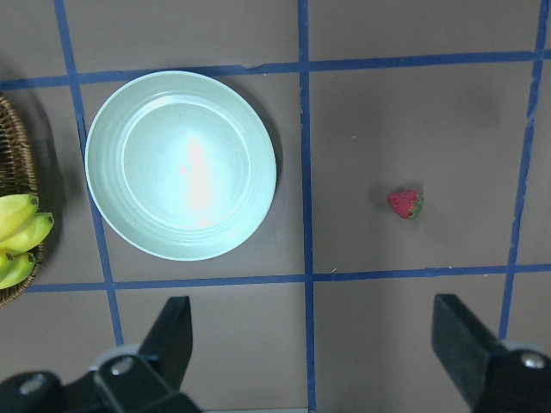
Input: What's the actual width across the strawberry? Report lengths in cm. Roughly is fine. Digits only.
Output: 3
Input: Along the viewing direction, how far away is the strawberry? Report lengths in cm. Roughly is fine. Digits only.
Output: 43
